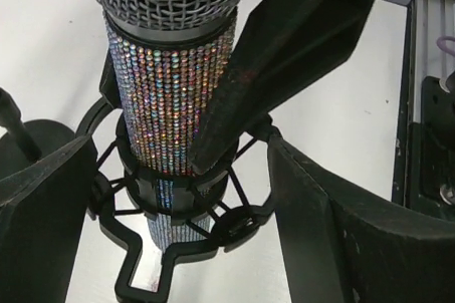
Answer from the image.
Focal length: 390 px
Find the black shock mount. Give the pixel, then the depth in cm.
[175, 206], 16.8 centimeters
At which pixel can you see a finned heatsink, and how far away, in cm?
Can't see any finned heatsink.
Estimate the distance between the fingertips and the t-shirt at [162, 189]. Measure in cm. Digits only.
Not in view.
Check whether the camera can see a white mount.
No.
